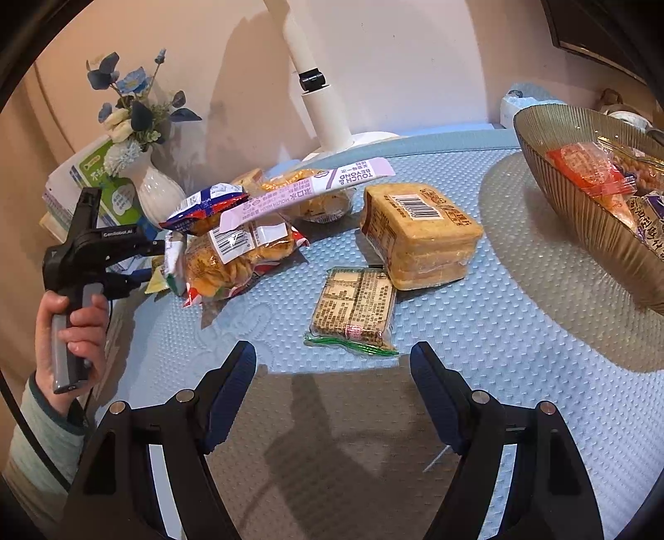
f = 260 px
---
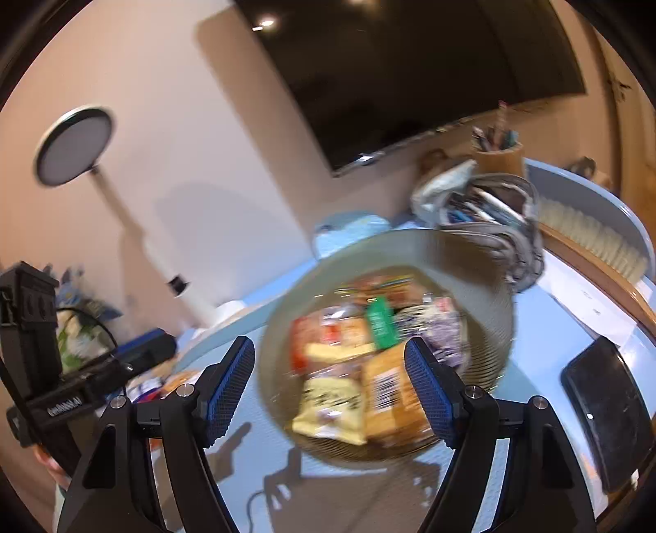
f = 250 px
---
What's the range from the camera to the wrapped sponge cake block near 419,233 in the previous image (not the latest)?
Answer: Roughly 124 millimeters
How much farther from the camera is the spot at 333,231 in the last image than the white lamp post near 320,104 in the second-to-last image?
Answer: 156 millimeters
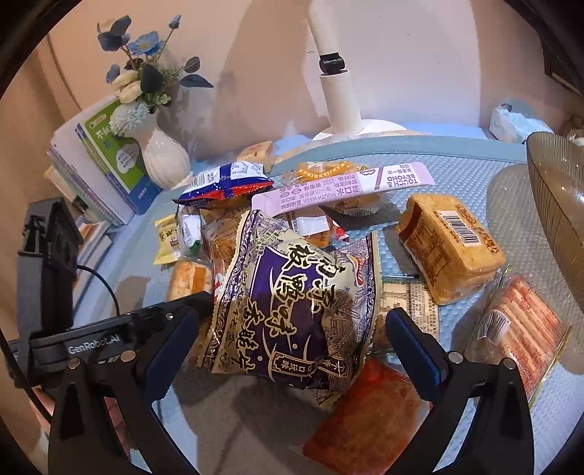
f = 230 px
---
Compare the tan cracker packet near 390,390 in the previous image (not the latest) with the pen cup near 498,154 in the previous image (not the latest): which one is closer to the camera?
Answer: The tan cracker packet
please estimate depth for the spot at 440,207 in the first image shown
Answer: Roughly 146 millimeters
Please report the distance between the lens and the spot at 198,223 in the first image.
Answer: Roughly 219 millimeters
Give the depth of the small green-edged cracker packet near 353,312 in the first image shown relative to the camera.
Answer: Roughly 142 millimeters
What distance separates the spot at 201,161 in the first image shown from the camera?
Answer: Roughly 457 millimeters
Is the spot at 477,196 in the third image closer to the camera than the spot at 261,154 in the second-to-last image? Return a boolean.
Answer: True
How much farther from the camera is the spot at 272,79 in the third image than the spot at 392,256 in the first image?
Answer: 180 millimeters
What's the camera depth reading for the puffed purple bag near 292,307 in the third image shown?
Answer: Roughly 110 millimeters
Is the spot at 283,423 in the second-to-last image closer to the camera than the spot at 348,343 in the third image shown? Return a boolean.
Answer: False
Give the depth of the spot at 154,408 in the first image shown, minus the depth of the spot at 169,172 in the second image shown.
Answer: -323 millimeters
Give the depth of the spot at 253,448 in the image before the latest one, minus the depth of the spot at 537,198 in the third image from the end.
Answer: 82 millimeters
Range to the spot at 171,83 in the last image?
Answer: Roughly 281 millimeters
